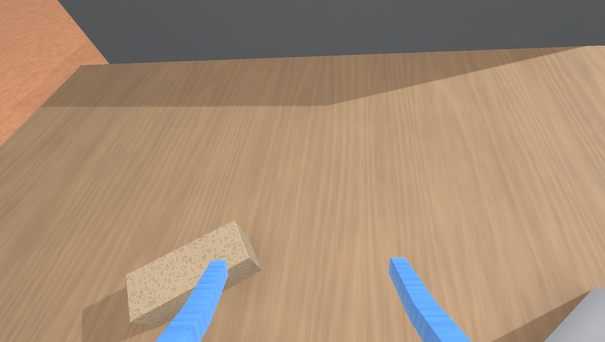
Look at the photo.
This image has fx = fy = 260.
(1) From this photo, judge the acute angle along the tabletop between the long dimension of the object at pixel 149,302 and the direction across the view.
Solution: 27°.
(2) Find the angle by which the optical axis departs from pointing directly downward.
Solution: 35°.
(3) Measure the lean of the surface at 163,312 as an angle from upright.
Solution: 0°.
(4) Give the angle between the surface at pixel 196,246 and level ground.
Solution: 0°.
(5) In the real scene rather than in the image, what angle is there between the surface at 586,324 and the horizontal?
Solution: 90°.
